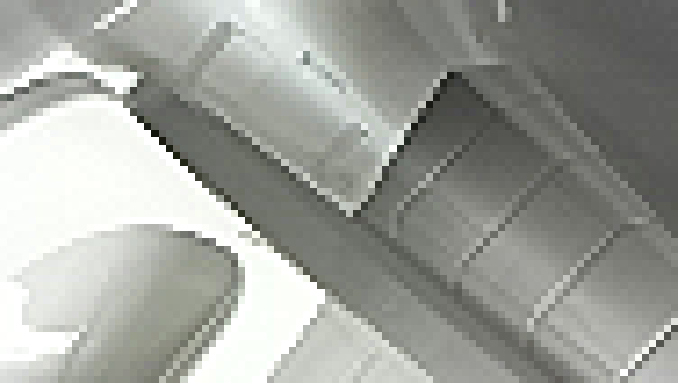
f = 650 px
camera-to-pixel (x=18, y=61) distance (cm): 29.5
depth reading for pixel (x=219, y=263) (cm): 49.1
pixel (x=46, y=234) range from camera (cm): 33.8
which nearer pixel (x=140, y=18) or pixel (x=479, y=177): pixel (x=140, y=18)
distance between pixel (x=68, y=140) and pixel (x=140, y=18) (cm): 7.0
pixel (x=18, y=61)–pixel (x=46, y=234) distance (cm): 9.1
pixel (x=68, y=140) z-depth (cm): 32.1
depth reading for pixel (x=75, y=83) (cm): 31.3
